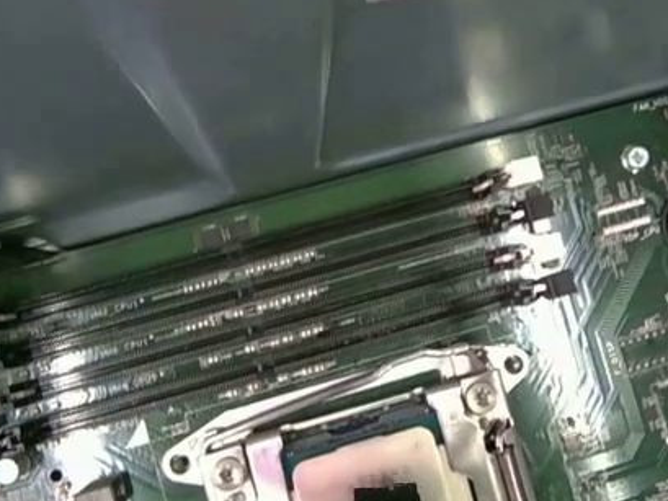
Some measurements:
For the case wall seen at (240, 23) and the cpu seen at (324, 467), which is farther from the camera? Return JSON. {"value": "cpu"}
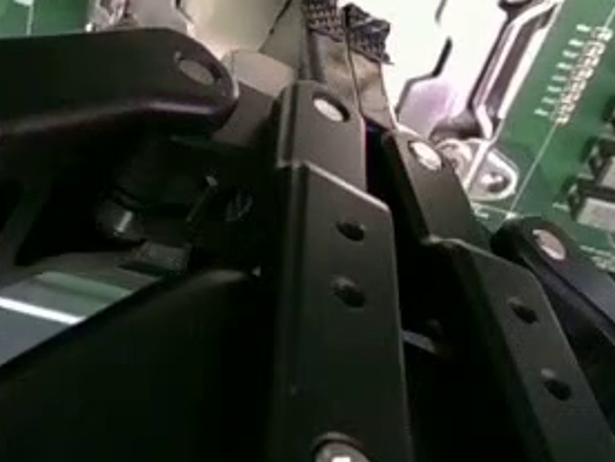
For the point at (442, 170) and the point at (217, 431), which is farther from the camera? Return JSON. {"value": "point at (442, 170)"}
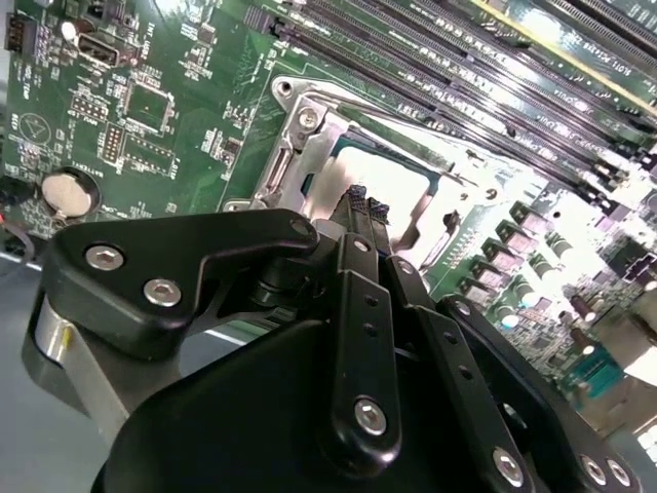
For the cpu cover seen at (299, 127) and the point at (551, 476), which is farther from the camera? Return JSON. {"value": "cpu cover seen at (299, 127)"}
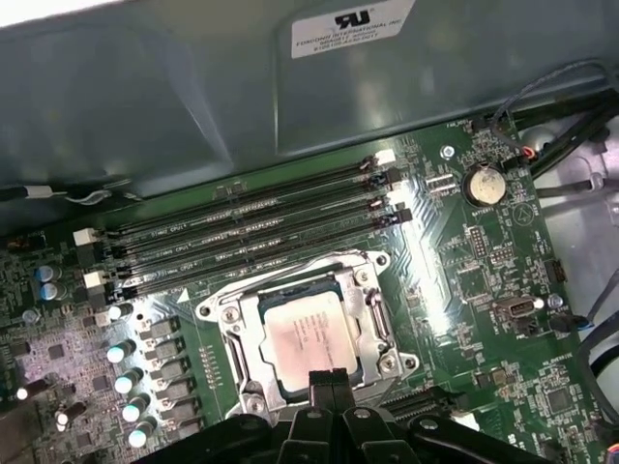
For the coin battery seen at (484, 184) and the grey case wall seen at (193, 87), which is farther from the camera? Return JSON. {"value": "coin battery"}
